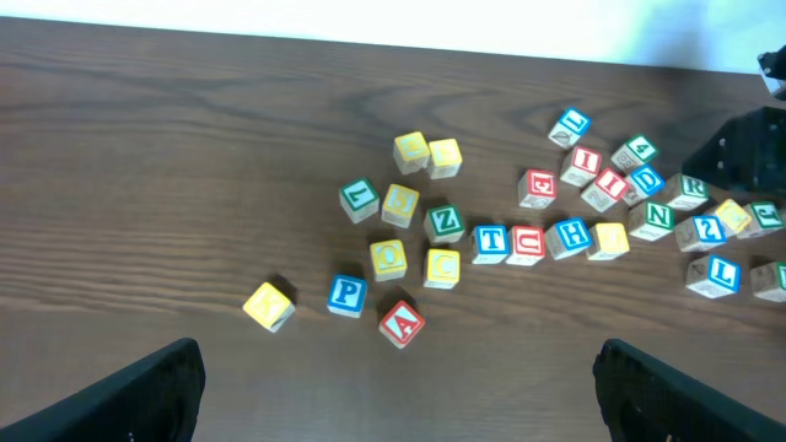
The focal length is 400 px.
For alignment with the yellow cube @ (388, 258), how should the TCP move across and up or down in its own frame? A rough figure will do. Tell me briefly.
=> The gripper should go 1 centimeter left and 12 centimeters down.
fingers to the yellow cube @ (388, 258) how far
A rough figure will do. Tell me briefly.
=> The yellow cube @ (388, 258) lies roughly 28 centimeters from the fingertips.
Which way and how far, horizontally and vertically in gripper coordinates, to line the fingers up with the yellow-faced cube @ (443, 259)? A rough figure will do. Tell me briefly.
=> Move the gripper 5 centimeters right and 13 centimeters down.
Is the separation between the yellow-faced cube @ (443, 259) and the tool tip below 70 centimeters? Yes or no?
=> Yes.
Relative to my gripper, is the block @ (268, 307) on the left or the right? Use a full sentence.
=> For alignment with the block @ (268, 307), the direction of travel is left.
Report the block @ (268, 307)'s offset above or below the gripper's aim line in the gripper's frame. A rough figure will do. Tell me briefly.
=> You'd move 15 centimeters down.
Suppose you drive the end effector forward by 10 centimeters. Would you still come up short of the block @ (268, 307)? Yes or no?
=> Yes.
